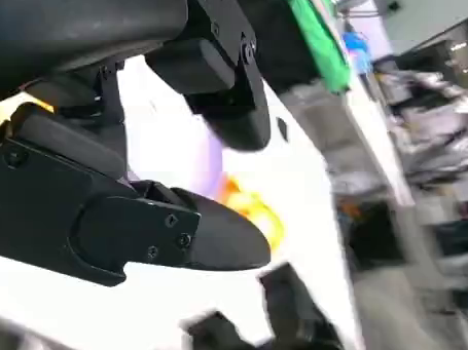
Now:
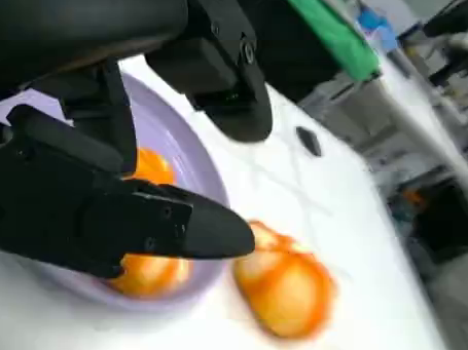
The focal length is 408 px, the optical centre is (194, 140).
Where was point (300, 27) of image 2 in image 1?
[295, 33]
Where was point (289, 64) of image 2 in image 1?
[277, 63]
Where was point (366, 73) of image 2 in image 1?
[339, 86]
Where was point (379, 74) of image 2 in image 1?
[349, 89]
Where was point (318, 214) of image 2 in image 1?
[280, 187]
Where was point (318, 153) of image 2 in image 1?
[288, 141]
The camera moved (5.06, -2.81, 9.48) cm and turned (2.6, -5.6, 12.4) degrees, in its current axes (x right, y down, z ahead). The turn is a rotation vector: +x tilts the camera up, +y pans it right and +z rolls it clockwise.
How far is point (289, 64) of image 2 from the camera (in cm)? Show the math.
Same point in image 1: (277, 63)
Lens distortion: small
With the camera's turn undone = (277, 63) rotated by (-2.6, 5.6, -12.4) degrees = (301, 60)
Disparity in x = 301 - 289 = 12 px
Pixels from centre = 301 - 194 = 107 px
Depth = (focal length * move right - pixels from centre * move ahead) / disparity = (408 * 5.06 - 107 * 9.48) / 12 = (2064.48 - 1014.36) / 12 = 1050.12 / 12 = 87.5 cm
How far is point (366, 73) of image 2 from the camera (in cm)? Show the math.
Same point in image 1: (339, 86)
Lens distortion: small
With the camera's turn undone = (339, 86) rotated by (-2.6, 5.6, -12.4) degrees = (370, 68)
Disparity in y = 68 - 73 = -5 px, too small to triangulate
Depth ~ 84.0 cm
